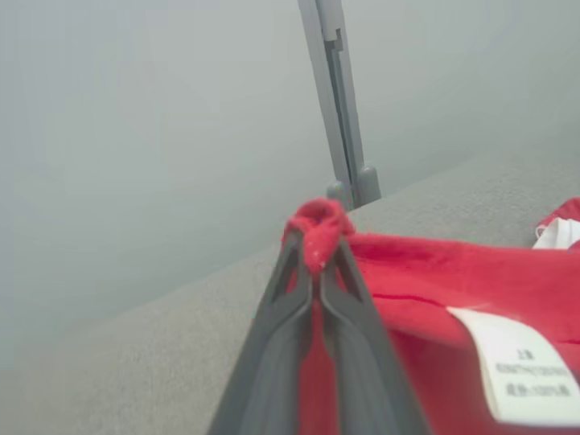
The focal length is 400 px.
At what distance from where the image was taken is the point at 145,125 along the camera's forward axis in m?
0.56

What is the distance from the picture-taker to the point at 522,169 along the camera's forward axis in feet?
1.36

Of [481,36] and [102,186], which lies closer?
[102,186]

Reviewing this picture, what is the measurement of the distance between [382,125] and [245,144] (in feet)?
0.90

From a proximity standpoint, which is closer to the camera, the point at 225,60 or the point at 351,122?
the point at 225,60

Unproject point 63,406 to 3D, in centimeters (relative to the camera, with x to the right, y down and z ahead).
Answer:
(-17.9, 15.0, 33.5)

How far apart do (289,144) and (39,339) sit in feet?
1.61

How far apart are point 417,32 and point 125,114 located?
0.50 m

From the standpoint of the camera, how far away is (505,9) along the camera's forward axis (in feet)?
2.28

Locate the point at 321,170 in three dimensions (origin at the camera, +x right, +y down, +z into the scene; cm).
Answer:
(5.8, -8.5, 71.9)

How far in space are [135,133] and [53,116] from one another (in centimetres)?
9.9

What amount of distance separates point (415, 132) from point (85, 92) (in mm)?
572

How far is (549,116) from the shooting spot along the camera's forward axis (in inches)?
34.06

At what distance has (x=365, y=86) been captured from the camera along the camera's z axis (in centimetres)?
68.8

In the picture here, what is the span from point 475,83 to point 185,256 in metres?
0.64

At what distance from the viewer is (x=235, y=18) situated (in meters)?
0.55

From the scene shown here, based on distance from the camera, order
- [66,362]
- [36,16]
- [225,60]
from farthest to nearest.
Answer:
[225,60], [36,16], [66,362]

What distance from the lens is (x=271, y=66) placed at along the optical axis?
599 mm

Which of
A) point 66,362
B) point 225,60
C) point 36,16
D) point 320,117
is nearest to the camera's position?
point 66,362

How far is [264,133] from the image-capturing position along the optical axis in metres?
0.64

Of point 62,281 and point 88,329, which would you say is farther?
point 62,281

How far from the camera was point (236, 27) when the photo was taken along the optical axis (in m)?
0.55

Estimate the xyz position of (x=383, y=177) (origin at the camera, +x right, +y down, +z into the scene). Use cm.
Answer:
(19.2, -8.1, 79.9)
